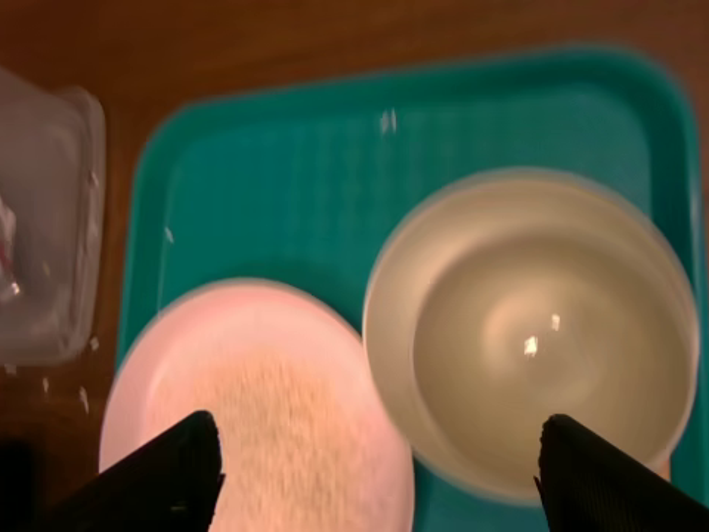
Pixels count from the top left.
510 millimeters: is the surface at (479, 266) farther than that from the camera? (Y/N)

N

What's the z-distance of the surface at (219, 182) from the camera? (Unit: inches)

~11.6 inches

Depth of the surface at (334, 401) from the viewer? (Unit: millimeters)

~239 millimeters

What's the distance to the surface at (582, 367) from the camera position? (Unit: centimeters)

~20.0 centimeters

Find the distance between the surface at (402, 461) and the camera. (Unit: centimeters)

~21.1 centimeters

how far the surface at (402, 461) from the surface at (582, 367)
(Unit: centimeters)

~8.8 centimeters

